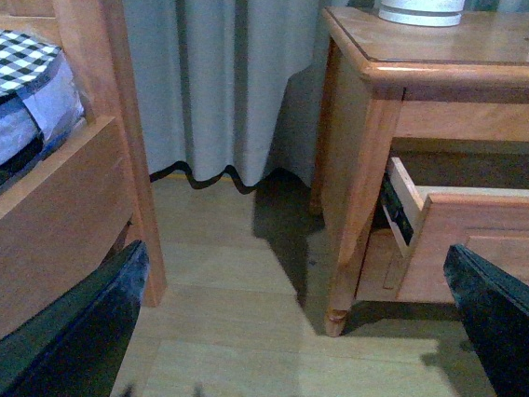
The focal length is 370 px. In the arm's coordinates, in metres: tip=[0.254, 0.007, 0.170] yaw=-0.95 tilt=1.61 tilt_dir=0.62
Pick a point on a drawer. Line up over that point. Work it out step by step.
Drawer: at (508, 225)
Going straight down, the gripper lands: below the image
Gap right in the image ~ 0.228 m
Gap up in the image ~ 0.205 m
Image right, in the arm's axes = (cos(yaw), sin(yaw)) = (cos(-0.95), sin(-0.95)) = (0.582, -0.813)
Image up, in the arm's axes = (-sin(yaw), cos(yaw)) = (0.813, 0.582)
Move = gap right * image right + gap up * image up = 0.228 * (0.582, -0.813) + 0.205 * (0.813, 0.582) = (0.299, -0.066) m
Goal = tip + move = (0.254, 0.007) + (0.299, -0.066) = (0.553, -0.059) m
Length of the move = sqrt(0.299**2 + (-0.066)**2) = 0.306 m
Already lined up (within 0.02 m)? 0.306 >= 0.02, so no
